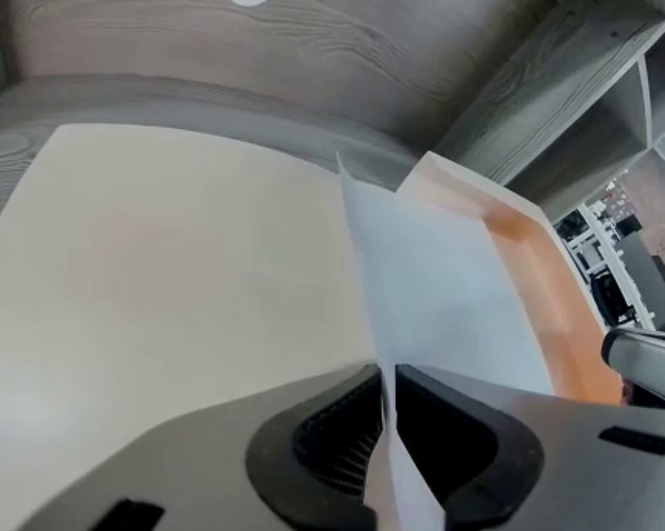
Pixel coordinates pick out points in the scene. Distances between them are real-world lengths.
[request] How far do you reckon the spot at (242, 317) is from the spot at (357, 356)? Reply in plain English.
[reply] ~71 mm
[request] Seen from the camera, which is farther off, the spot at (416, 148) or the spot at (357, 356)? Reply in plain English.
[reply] The spot at (416, 148) is farther.
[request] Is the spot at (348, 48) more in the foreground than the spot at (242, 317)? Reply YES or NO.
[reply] NO
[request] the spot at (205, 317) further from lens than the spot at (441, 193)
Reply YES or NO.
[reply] NO
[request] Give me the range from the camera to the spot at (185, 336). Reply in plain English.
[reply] Roughly 108 mm from the viewpoint.
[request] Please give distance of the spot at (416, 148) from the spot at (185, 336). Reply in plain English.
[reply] They're about 340 mm apart.
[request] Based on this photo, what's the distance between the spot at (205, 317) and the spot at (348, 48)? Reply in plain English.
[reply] Roughly 274 mm.
